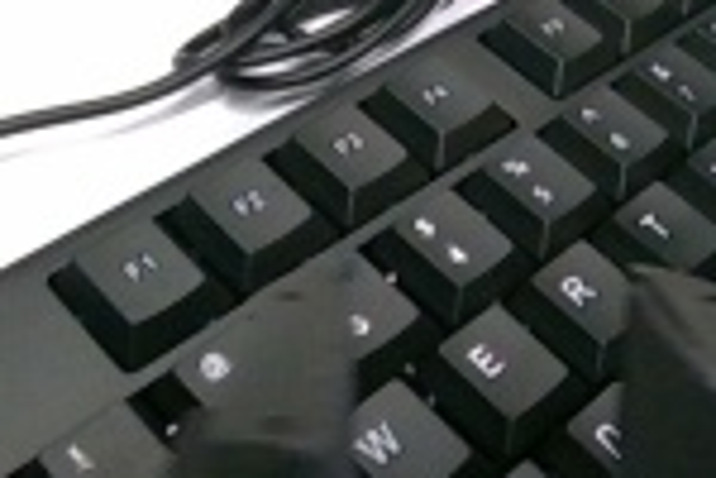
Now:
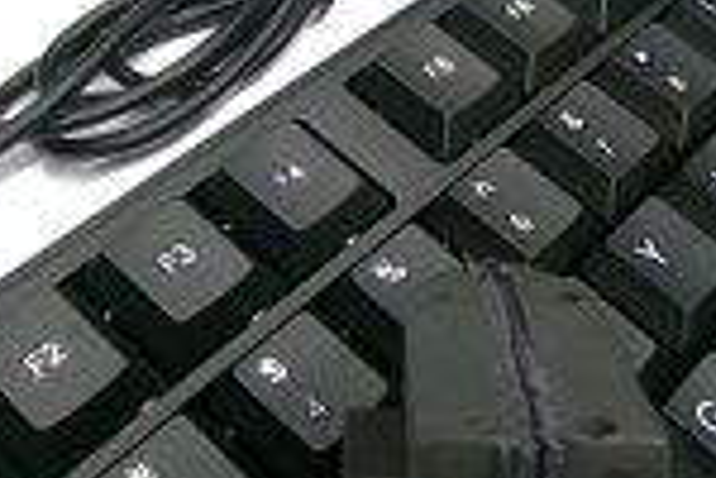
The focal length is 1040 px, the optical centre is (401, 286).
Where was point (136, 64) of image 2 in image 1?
[300, 24]
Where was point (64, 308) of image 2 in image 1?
[266, 171]
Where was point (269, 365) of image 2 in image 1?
[422, 224]
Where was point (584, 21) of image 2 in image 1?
[672, 1]
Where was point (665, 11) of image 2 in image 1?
out of view
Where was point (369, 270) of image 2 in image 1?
[499, 165]
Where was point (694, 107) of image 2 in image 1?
out of view
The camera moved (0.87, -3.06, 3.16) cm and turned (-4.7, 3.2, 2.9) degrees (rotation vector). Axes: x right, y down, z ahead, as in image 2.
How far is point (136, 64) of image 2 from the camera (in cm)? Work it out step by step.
Match in image 1: (300, 24)
Lens distortion: small
Without the rotation = (300, 24) rotated by (4.7, -3.2, -2.9) degrees = (222, -64)
Parallax in y = -64 - 64 = -128 px
Pixels from centre = -64 - 286 = -350 px
Depth = (focal length · move down - pixels from centre · move ahead) / parallax = (1040 · (-3.06) - (-350) · 3.16) / (-128) = (-3182.4 - (-1106)) / (-128) = -2076.4 / (-128) = 16.2 cm
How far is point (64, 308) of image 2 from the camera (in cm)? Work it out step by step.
Match in image 1: (266, 171)
Lens distortion: small
Without the rotation = (266, 171) rotated by (4.7, -3.2, -2.9) degrees = (196, 91)
Parallax in y = 91 - 308 = -217 px
Pixels from centre = 91 - 286 = -195 px
Depth = (focal length · move down - pixels from centre · move ahead) / parallax = (1040 · (-3.06) - (-195) · 3.16) / (-217) = (-3182.4 - (-616.2)) / (-217) = -2566.2 / (-217) = 11.8 cm
